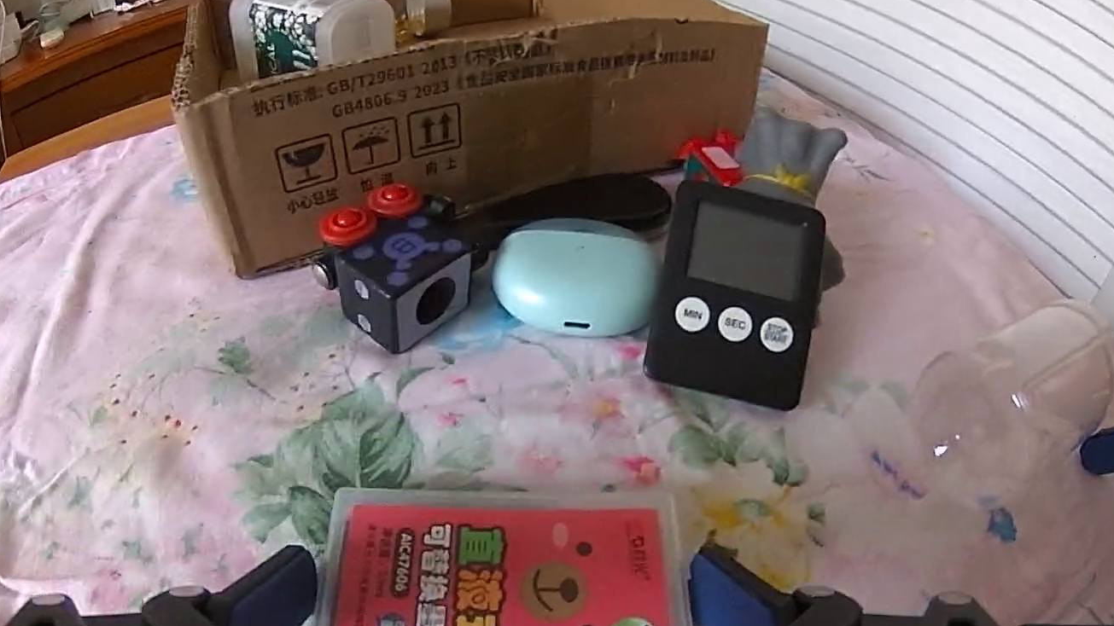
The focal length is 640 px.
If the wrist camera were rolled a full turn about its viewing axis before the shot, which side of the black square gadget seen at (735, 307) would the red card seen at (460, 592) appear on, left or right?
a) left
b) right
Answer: a
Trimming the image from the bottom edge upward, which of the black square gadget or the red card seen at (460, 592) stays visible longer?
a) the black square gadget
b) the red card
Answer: a
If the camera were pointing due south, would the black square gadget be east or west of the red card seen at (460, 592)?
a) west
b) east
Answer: a
